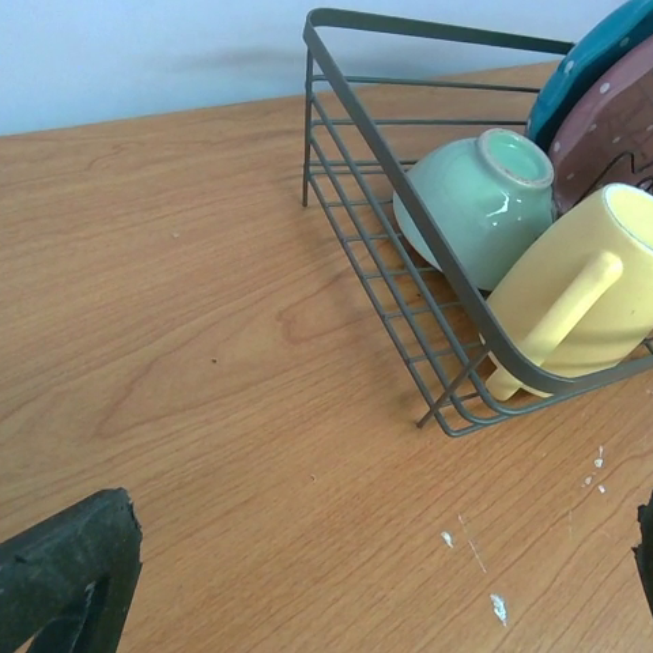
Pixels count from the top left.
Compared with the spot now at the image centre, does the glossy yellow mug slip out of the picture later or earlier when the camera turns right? later
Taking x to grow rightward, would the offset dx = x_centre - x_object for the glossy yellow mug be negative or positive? negative
